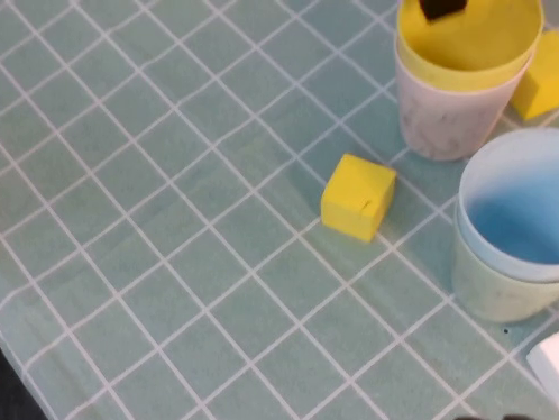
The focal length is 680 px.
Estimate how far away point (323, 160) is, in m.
0.496
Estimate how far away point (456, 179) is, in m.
0.473
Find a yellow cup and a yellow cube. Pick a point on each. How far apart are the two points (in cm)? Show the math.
Yellow cup: pixel (469, 51), depth ≈ 41.0 cm
Yellow cube: pixel (357, 195), depth ≈ 44.3 cm
Offset across the image ≈ 10.2 cm
Depth offset = 44.3 - 41.0 = 3.3 cm
Total distance = sqrt(offset across the image^2 + depth offset^2) = sqrt(10.2^2 + 3.3^2) = 10.7 cm
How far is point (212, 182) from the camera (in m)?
0.505
